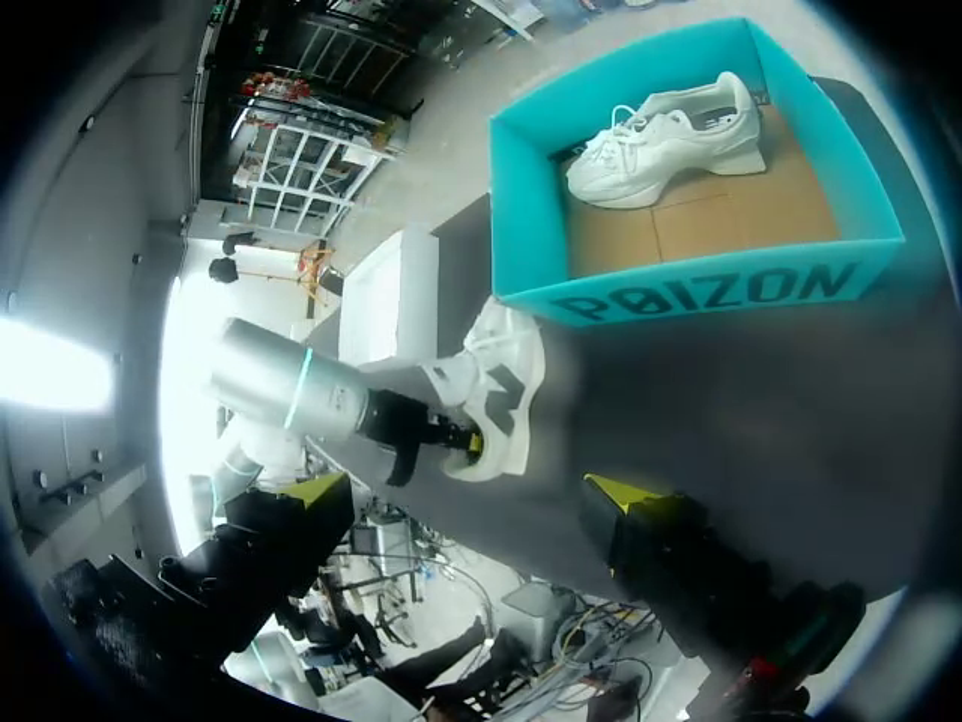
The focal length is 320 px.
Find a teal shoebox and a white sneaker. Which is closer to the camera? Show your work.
Teal shoebox: at (535, 279), depth ≈ 36.7 cm
White sneaker: at (492, 379), depth ≈ 43.8 cm
Depths: 36.7 < 43.8
Closer to the camera: teal shoebox
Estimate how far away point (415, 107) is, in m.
2.697
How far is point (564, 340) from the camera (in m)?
0.436
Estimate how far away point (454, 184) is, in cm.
202.7
